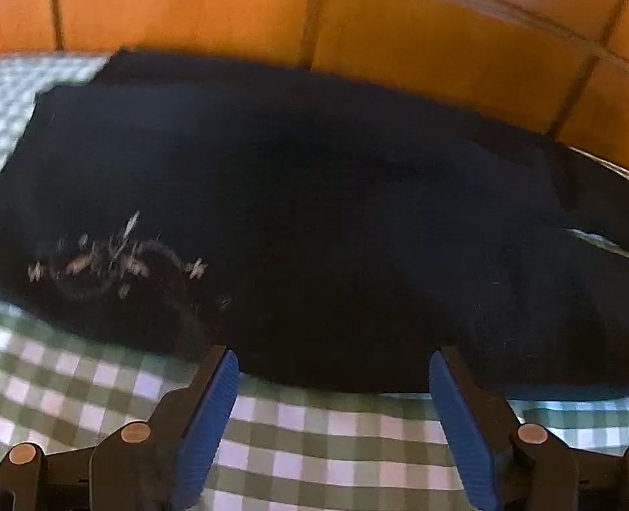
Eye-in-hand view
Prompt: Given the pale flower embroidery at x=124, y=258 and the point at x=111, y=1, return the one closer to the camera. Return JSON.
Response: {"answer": "pale flower embroidery at x=124, y=258"}

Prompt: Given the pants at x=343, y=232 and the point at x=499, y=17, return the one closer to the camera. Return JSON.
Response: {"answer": "pants at x=343, y=232"}

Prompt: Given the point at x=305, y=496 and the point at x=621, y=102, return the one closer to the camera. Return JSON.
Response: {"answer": "point at x=305, y=496"}

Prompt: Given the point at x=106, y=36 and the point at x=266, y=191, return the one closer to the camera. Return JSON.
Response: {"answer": "point at x=266, y=191"}

